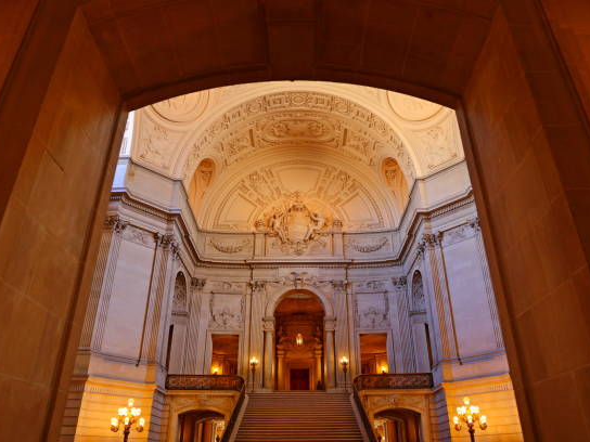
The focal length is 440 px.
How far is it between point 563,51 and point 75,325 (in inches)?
188

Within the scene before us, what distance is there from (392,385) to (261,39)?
1592 cm

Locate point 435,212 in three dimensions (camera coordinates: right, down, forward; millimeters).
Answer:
(5883, -341, 18461)

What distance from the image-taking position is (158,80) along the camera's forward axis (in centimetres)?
511

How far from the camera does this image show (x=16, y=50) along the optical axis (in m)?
3.60

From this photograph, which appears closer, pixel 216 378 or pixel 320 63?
pixel 320 63

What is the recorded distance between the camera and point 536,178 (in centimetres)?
339

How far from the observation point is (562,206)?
3.03 metres

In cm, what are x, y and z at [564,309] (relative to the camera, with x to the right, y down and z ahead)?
(184, 60, 300)

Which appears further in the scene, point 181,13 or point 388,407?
point 388,407

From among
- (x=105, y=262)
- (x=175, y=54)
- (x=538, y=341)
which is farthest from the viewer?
(x=105, y=262)

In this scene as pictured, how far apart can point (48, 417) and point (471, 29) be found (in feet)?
16.6

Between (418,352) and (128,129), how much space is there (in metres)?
16.1

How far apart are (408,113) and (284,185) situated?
8.44 metres

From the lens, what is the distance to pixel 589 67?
3624 mm

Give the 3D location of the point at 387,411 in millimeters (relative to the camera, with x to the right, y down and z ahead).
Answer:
(3866, 7927, 18398)

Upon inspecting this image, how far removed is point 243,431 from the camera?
15.4m

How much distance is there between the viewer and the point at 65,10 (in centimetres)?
392

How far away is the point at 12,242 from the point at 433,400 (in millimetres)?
17262

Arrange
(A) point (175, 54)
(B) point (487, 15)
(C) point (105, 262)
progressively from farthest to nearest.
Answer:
(C) point (105, 262)
(A) point (175, 54)
(B) point (487, 15)

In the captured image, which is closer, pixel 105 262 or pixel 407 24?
pixel 407 24

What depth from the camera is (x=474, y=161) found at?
4683 millimetres

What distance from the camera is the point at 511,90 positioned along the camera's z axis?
3.81 m
